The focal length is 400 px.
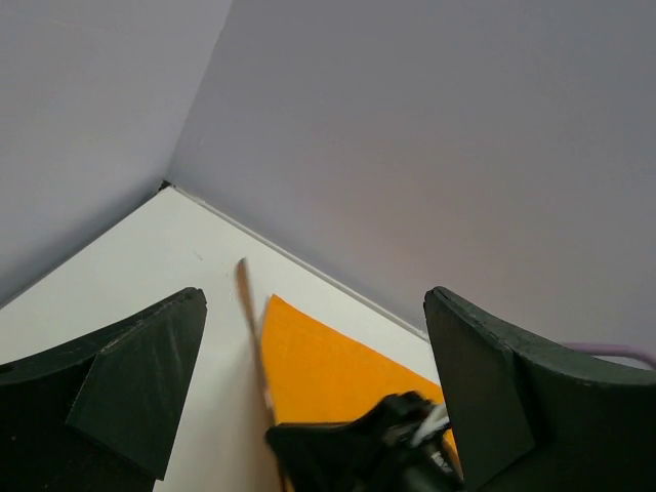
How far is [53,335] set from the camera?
43.8cm

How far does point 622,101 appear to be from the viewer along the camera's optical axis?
23.34 inches

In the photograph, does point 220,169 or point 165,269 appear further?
point 220,169

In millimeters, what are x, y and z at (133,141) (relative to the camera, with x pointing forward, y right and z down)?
(571, -283, -158)

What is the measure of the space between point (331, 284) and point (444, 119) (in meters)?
0.372

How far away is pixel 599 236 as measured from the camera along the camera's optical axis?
0.703 metres

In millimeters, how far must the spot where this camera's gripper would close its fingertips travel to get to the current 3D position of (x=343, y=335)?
571

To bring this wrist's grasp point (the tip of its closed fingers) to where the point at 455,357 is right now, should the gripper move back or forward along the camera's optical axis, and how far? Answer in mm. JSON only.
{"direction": "back", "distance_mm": 31}

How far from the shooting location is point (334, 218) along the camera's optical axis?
0.767m

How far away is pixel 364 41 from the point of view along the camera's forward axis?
1.996 ft

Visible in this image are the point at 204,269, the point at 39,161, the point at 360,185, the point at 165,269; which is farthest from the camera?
the point at 360,185

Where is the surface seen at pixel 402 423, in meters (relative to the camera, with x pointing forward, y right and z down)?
(0.238, 0.043, 0.103)

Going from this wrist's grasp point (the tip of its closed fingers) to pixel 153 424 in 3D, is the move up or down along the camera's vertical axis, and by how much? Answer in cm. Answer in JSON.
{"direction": "down", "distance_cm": 3.1}

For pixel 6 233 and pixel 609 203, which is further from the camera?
pixel 609 203

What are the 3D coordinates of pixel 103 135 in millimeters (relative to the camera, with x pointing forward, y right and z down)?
(482, -277, -141)

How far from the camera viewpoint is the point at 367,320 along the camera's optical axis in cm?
78.2

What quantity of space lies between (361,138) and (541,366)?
0.647 m

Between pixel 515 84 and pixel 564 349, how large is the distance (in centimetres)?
62.9

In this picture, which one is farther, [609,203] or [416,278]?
[416,278]

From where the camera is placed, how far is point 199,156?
74.4 centimetres

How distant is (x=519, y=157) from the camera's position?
25.90 inches

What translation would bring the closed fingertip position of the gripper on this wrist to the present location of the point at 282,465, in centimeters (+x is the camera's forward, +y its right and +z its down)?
(14.1, -3.0, 14.0)

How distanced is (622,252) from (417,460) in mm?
687

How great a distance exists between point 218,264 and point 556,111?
1.932ft

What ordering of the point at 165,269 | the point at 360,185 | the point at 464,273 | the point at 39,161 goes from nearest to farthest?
the point at 39,161, the point at 165,269, the point at 360,185, the point at 464,273

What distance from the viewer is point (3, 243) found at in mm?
417

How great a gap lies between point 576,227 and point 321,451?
0.640 metres
